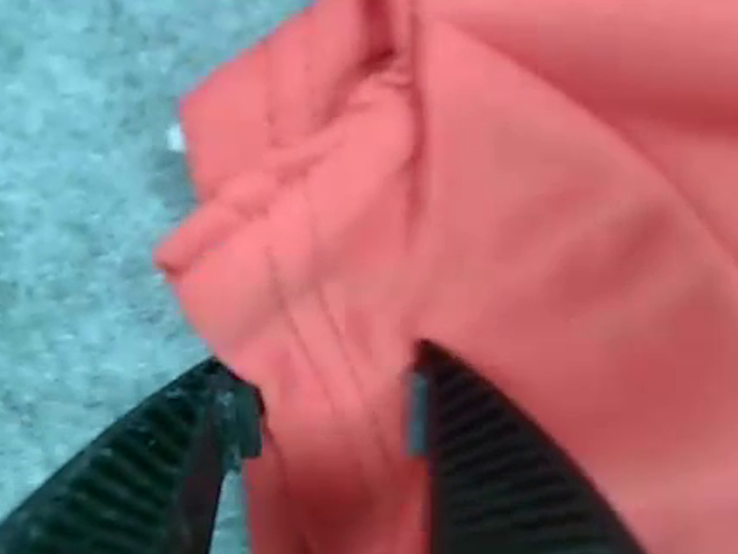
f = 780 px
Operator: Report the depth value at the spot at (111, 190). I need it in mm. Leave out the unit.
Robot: 108
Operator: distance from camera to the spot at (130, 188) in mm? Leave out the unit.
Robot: 108
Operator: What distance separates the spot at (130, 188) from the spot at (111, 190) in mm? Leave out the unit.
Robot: 3
